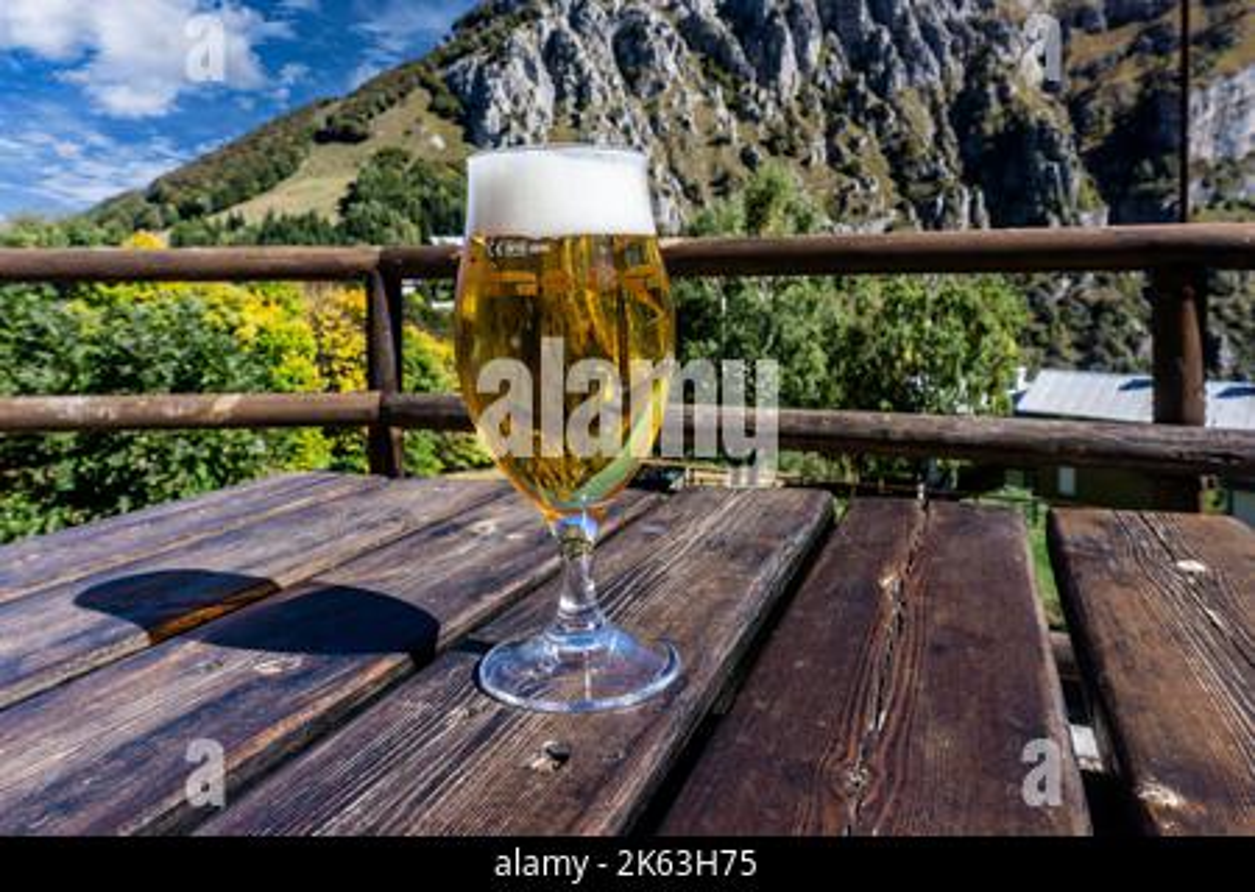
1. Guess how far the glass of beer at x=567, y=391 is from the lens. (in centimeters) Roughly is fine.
~46 centimeters
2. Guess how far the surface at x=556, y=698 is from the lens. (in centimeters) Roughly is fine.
~46 centimeters
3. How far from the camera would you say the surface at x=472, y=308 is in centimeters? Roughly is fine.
~47 centimeters
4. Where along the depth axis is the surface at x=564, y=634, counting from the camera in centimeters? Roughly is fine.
~49 centimeters
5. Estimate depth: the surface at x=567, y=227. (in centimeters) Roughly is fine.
~46 centimeters
